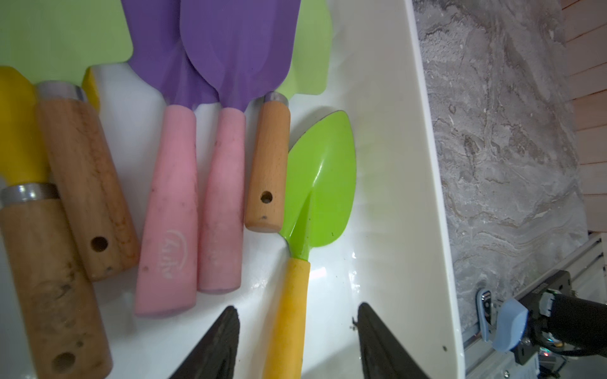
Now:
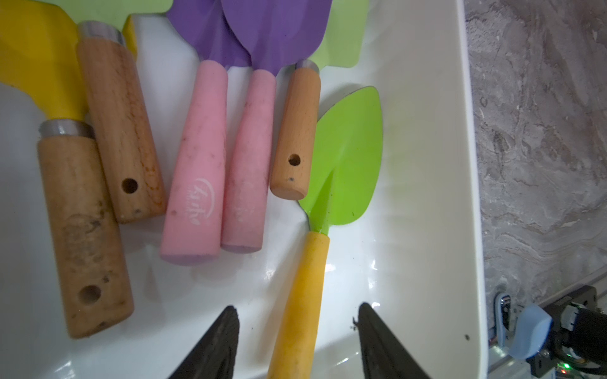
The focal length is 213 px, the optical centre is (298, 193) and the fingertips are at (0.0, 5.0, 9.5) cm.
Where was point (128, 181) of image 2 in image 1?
[97, 240]
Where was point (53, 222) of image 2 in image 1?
[21, 292]
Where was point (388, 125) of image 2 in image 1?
[360, 145]
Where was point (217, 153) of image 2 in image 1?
[187, 200]
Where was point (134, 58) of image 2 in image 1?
[96, 111]
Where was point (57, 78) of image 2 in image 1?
[15, 142]
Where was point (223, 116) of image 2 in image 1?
[192, 160]
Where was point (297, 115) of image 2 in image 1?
[267, 151]
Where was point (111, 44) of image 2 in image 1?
[70, 103]
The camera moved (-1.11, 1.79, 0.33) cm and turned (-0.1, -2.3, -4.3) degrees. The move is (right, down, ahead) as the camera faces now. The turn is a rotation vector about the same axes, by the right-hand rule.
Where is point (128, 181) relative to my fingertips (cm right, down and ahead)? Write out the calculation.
Same point in image 1: (97, 240)
Lens distortion: small, but non-square pixels can throw off triangulation
Depth: about 9.8 cm
Right of the camera = (x - centre x) * depth / focal length = (128 - 298) * 9.8 / 213 = -7.8 cm
Down from the camera = (y - centre y) * depth / focal length = (181 - 193) * 9.8 / 213 = -0.6 cm
From the fingertips = (right, down, depth) - fingertips = (-7.8, -0.6, 9.8) - (0.0, 5.0, 9.5) = (-7.8, -5.6, 0.3) cm
Between the fingers? no
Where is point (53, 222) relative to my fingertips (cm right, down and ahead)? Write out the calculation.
Same point in image 1: (21, 292)
Lens distortion: small, but non-square pixels can throw off triangulation
Depth: about 8.7 cm
Right of the camera = (x - centre x) * depth / focal length = (53 - 298) * 8.7 / 213 = -10.0 cm
Down from the camera = (y - centre y) * depth / focal length = (222 - 193) * 8.7 / 213 = 1.2 cm
From the fingertips = (right, down, depth) - fingertips = (-10.0, 1.2, 8.7) - (0.0, 5.0, 9.5) = (-10.0, -3.8, -0.8) cm
Between the fingers? no
